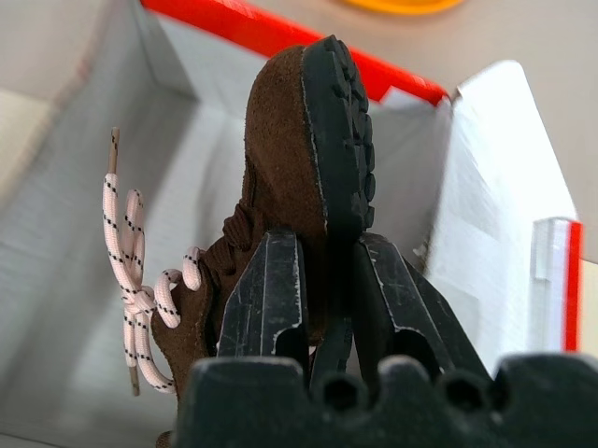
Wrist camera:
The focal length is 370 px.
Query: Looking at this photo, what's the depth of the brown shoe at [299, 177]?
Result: Around 0.093 m
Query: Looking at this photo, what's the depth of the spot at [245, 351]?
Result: Around 0.060 m
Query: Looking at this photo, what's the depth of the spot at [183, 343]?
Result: Around 0.115 m
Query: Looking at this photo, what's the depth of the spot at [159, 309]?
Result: Around 0.122 m
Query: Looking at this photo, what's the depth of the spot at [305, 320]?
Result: Around 0.063 m
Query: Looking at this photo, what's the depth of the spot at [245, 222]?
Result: Around 0.109 m
